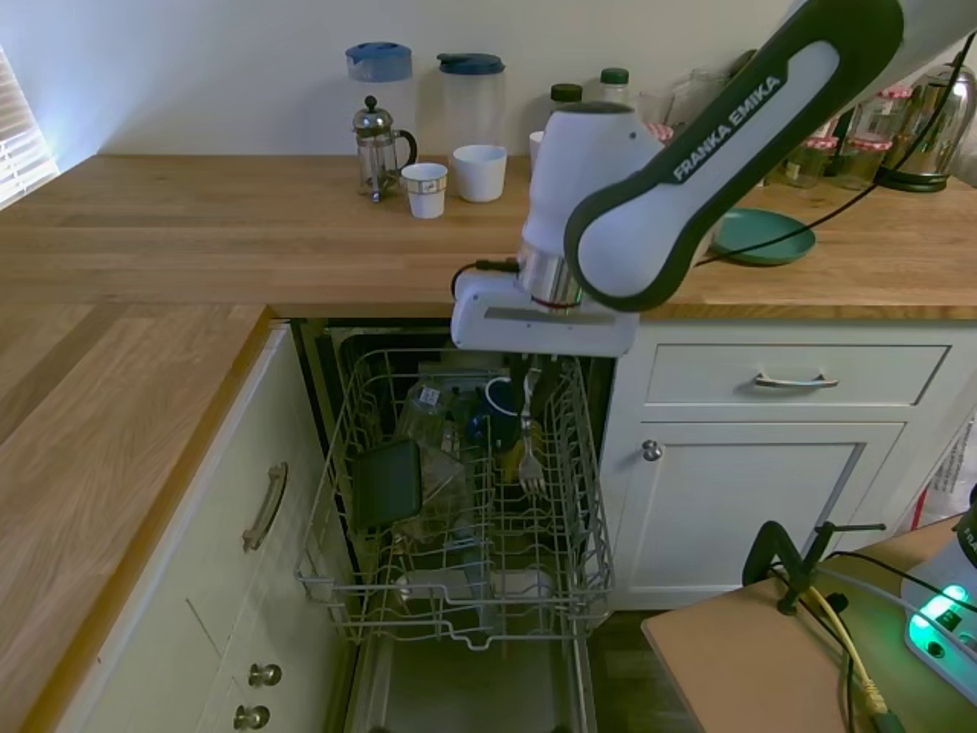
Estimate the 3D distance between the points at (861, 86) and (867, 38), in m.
0.03
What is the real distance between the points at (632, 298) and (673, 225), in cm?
6.1
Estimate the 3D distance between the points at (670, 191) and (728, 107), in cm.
6.2
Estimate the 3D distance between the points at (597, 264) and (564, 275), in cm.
12.3
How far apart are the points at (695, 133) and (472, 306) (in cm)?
27.7
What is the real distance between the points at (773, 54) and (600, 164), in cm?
16.8
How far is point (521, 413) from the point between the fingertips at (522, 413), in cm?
1.5
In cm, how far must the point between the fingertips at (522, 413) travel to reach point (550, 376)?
6.8
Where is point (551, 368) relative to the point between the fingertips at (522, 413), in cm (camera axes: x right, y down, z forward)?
3.0, -5.3, -4.8
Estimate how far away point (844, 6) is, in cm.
35.5
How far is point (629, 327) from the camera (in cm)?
64.3
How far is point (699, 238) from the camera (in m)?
0.43
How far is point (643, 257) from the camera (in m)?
0.44
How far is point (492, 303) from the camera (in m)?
0.61
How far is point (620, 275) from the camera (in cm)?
44.9
